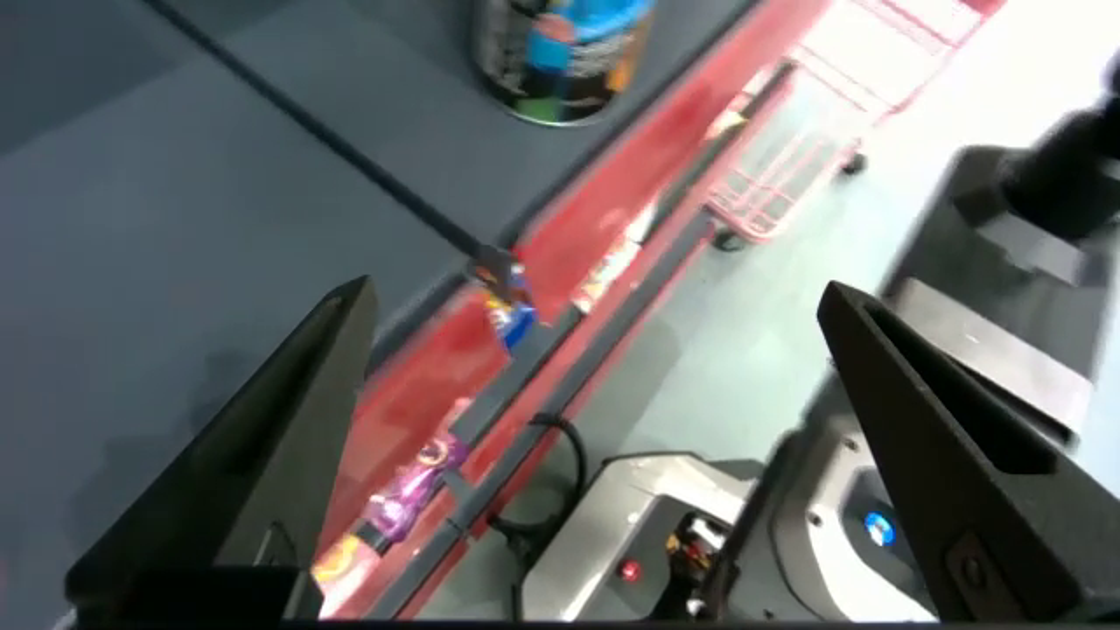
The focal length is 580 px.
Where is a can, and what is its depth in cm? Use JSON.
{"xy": [557, 46], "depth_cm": 21.2}
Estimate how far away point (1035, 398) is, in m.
0.395
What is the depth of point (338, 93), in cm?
22.7
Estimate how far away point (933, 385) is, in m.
0.100
